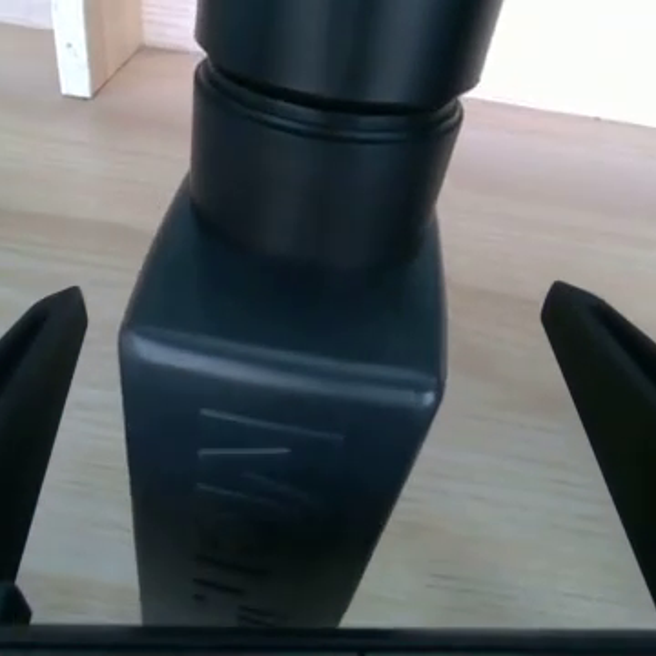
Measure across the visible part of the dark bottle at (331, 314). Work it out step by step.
True size ~ 3.3 cm
Edge pixels: (135, 286), (447, 331)
Apparent size = sqrt((447 - 135)**2 + (331 - 286)**2) = 315 px
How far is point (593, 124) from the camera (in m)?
0.381
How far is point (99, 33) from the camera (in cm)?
33.8
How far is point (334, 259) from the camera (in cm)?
6.5
